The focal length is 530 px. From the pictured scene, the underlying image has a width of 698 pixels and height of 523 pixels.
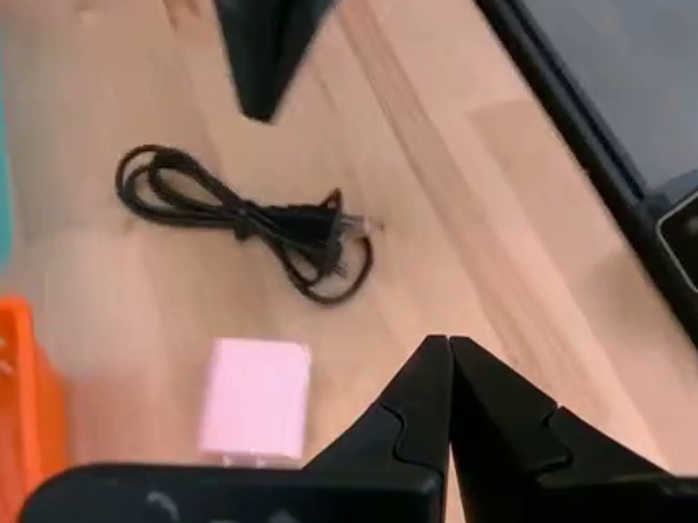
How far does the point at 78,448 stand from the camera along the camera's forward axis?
0.706ft

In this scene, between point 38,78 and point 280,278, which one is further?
point 38,78

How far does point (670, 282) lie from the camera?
0.261m

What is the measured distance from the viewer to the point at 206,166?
0.907 ft

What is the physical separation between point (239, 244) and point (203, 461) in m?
0.099

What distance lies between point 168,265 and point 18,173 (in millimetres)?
90

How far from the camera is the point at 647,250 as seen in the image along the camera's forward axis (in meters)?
0.269

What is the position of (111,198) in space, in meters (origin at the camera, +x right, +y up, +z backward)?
(-0.115, 0.031, -0.265)

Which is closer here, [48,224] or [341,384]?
[341,384]

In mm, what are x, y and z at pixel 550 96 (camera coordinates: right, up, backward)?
(121, 99, -313)

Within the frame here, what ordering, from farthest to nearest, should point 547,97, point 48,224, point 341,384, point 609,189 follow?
point 547,97, point 609,189, point 48,224, point 341,384

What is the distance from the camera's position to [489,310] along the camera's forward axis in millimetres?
253

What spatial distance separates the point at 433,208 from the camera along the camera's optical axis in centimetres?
27.5

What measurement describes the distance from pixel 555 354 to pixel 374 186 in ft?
0.402

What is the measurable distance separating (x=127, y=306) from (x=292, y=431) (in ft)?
0.323

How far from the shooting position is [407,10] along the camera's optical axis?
338mm

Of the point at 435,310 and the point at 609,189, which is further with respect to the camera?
the point at 609,189

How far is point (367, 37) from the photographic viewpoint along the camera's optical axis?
0.325 metres

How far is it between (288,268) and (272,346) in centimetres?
4.8

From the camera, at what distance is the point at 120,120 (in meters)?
0.285

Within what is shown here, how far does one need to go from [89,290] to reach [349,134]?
15.0 centimetres

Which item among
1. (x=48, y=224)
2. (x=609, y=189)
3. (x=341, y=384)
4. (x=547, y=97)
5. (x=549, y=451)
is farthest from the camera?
(x=547, y=97)

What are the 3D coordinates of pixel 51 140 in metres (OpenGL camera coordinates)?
(-0.149, 0.061, -0.277)
